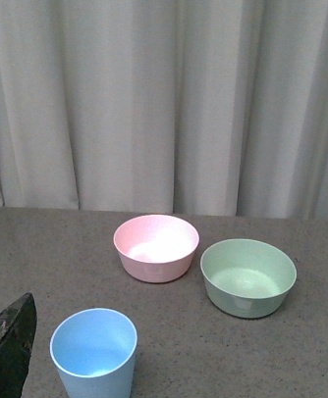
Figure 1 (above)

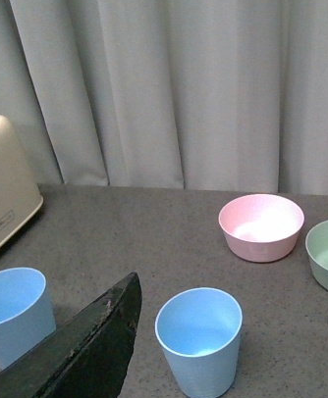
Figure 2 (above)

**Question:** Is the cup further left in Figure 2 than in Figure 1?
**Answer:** No.

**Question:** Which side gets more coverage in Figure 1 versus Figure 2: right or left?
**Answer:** Right.

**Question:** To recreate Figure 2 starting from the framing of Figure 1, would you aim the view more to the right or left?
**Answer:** Left.

